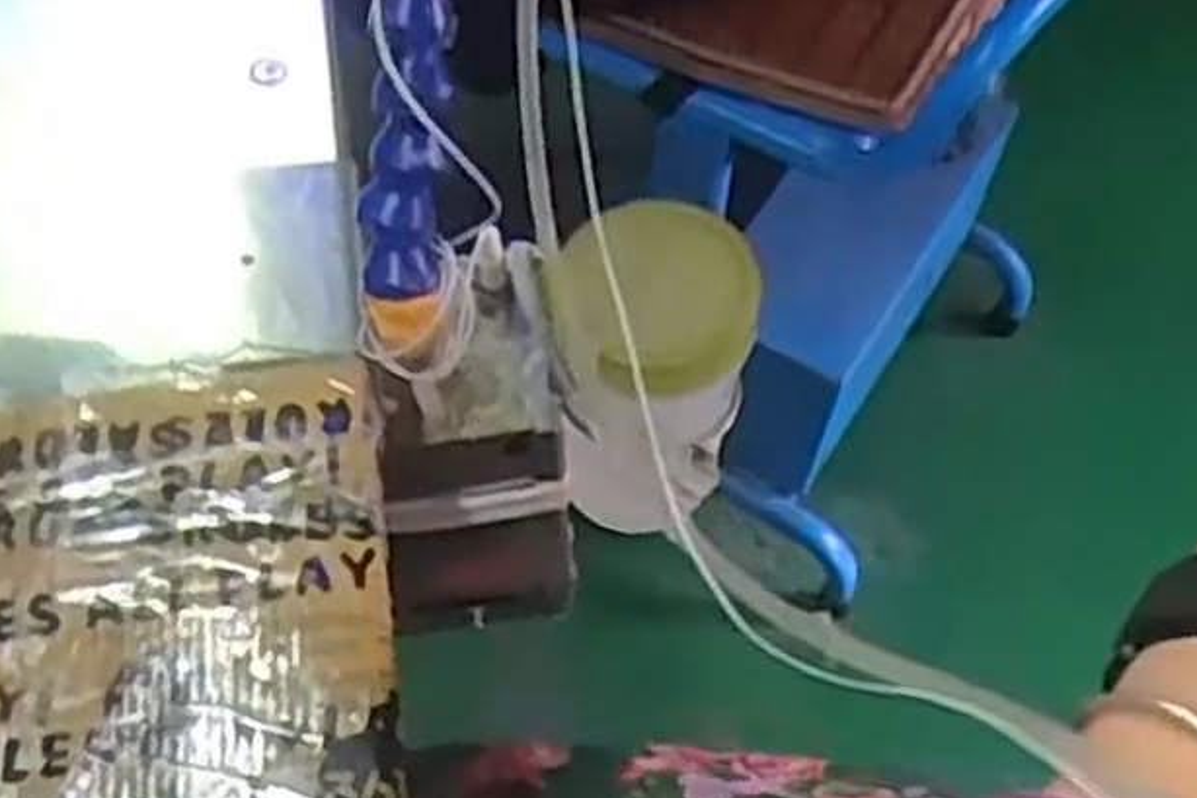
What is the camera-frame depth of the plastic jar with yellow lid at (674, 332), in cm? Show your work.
Opposite edges: (627, 202), (665, 533)
Real size across the line of sight: about 12.4 cm
Size in pixels = sqrt((665 - 627)^2 + (533 - 202)^2) = 333 px
Focal length: about 1490 px
Distance from the camera = focal length * real size / size in pixels = 1490 * 12.4 / 333 = 55.5 cm
